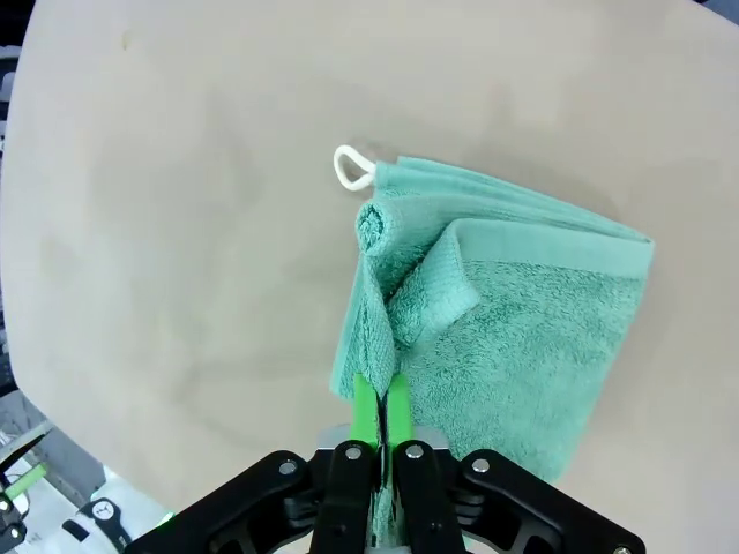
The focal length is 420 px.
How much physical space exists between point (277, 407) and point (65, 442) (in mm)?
2376

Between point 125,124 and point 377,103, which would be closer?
point 377,103

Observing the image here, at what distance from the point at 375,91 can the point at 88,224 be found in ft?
1.007

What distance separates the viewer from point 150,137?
0.301 m

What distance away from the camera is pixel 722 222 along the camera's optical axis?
0.638 ft

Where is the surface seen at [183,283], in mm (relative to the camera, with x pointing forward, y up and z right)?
(321, 0, -154)

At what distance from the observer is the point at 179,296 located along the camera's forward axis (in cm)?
32.6

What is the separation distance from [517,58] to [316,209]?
0.161 meters

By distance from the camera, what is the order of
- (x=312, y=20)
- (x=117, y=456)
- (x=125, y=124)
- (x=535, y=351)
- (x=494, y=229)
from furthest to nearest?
(x=117, y=456)
(x=125, y=124)
(x=312, y=20)
(x=535, y=351)
(x=494, y=229)

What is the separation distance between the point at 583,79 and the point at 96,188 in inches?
16.11

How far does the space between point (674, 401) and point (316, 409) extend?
0.869ft

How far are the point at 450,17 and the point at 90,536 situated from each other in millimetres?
767

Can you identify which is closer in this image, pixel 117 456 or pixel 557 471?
pixel 557 471

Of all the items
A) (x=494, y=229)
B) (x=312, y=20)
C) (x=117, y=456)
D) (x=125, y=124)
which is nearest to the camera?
(x=494, y=229)

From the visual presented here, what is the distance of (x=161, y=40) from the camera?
0.279 m

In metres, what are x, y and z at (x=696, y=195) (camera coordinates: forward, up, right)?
(0.197, 0.054, 0.200)

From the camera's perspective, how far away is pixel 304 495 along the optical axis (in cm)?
9.1

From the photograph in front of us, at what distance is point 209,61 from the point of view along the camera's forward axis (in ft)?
0.890

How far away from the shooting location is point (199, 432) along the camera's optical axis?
35.8 cm

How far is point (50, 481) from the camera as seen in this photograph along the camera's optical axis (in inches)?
80.12

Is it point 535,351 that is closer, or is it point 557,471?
point 535,351

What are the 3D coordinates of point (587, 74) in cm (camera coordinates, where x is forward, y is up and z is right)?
(20.3, 12.4, 12.8)

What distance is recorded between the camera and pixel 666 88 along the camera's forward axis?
0.188 metres
